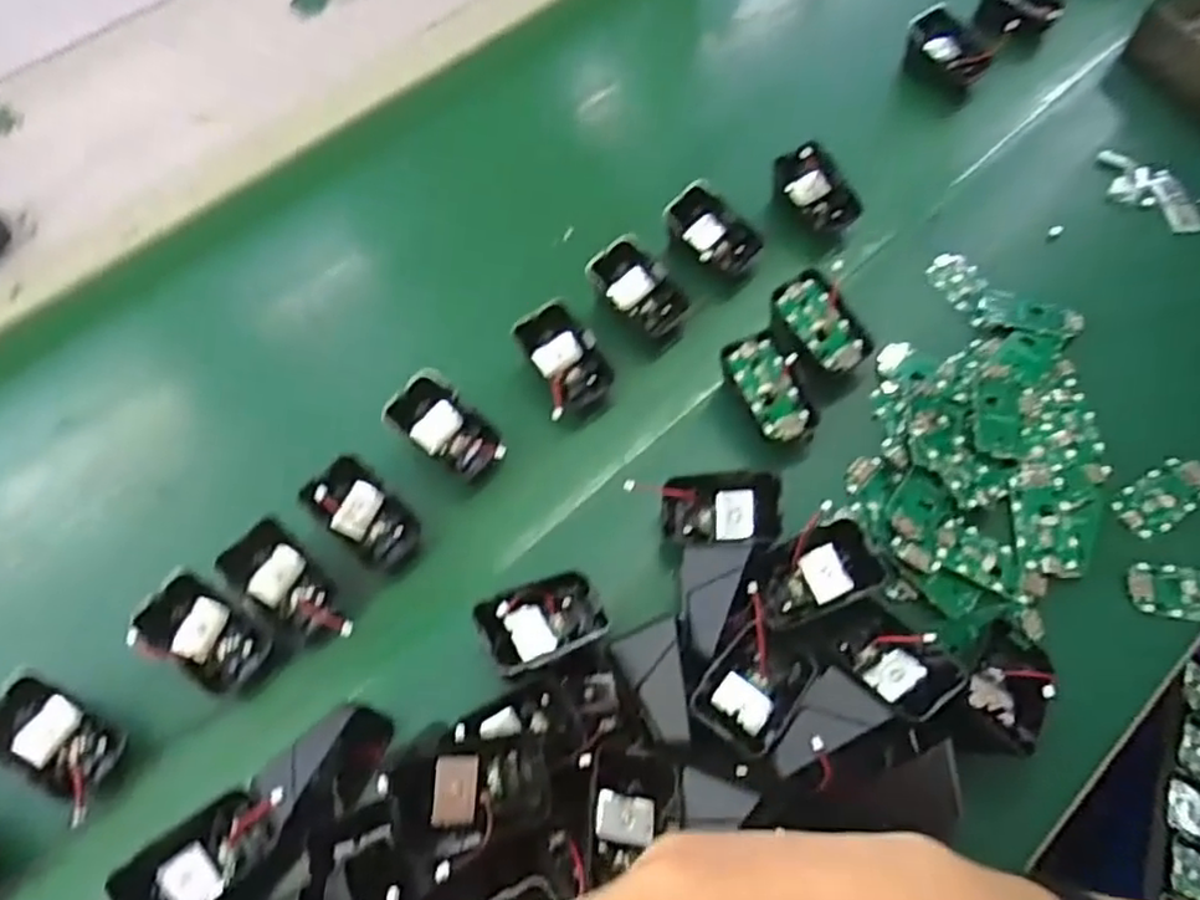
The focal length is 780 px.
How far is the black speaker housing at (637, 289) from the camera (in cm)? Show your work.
Endpoints: (599, 251), (678, 331)
Physical size ~ 7.7 cm
Apparent size = sqrt((678 - 599)**2 + (331 - 251)**2) = 112 px
Distance from the camera = focal length * physical size / apparent size = 780 * 7.7 / 112 = 53.6 cm
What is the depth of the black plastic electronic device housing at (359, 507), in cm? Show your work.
Endpoints: (322, 472), (410, 561)
Physical size ~ 7.5 cm
Apparent size = sqrt((410 - 322)**2 + (561 - 472)**2) = 125 px
Distance from the camera = focal length * physical size / apparent size = 780 * 7.5 / 125 = 46.8 cm
